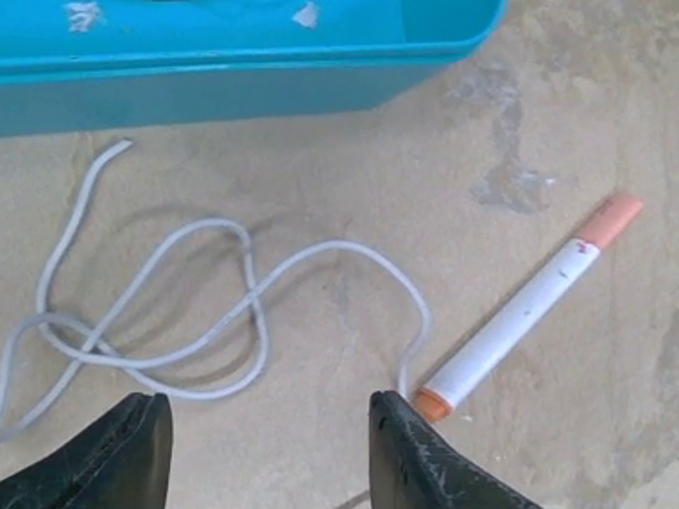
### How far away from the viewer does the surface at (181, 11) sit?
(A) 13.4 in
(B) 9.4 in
B

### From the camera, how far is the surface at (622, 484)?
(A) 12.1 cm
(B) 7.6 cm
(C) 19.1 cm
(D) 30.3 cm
D

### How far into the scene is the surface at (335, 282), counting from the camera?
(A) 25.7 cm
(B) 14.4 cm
A

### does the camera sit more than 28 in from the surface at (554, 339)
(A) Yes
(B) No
B

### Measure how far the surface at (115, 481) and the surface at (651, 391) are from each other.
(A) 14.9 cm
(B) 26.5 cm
B

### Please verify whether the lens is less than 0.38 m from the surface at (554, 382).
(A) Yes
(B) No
A

